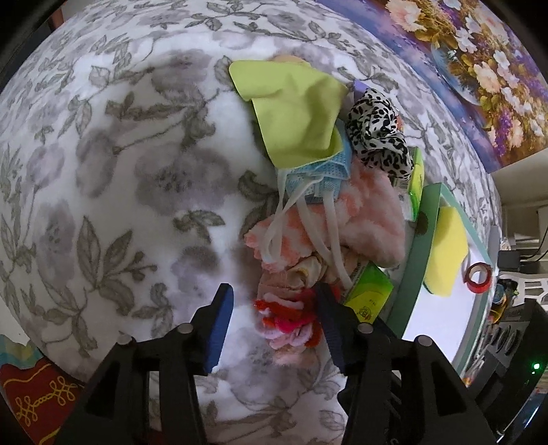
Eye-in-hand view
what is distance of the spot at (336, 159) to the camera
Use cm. about 12.5 cm
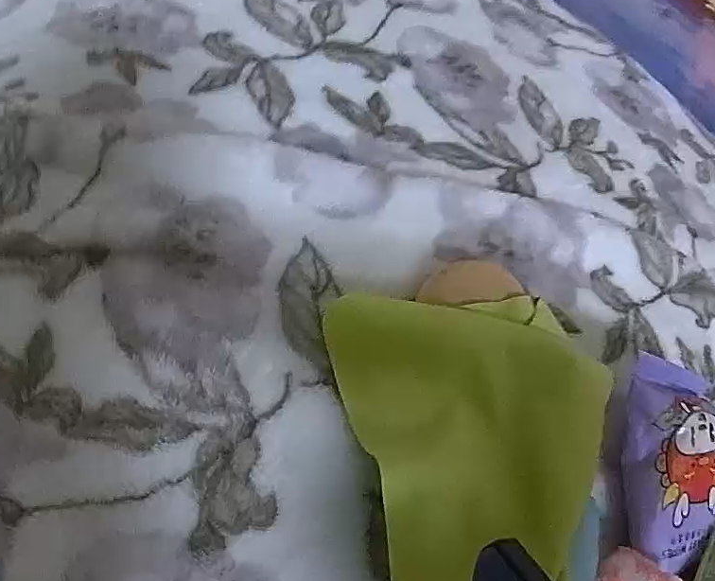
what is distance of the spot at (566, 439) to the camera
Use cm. about 17.4 cm
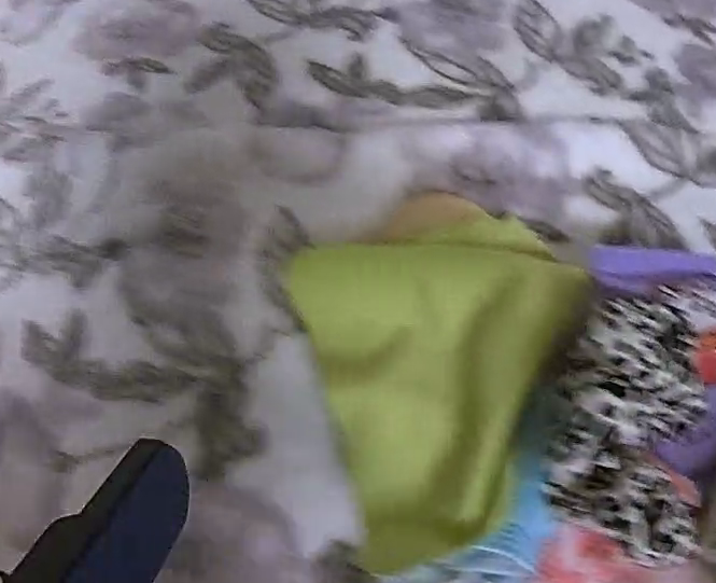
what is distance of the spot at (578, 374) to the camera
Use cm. about 19.2 cm
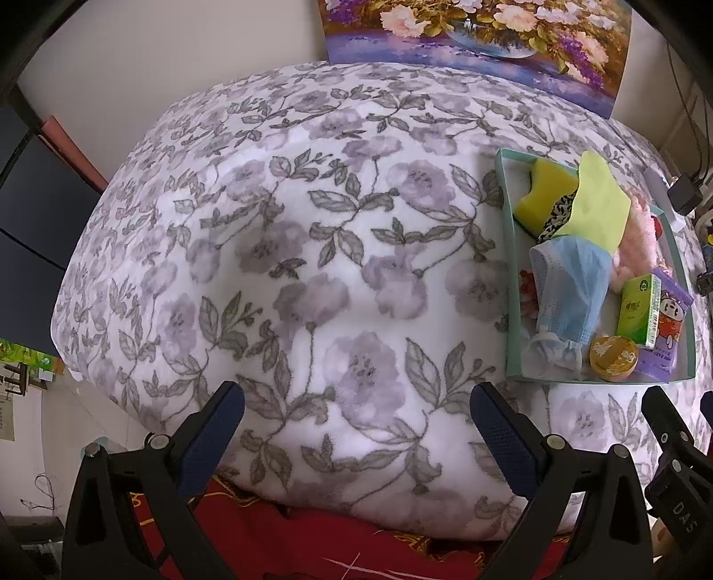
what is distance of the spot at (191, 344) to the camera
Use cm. about 23.8 cm
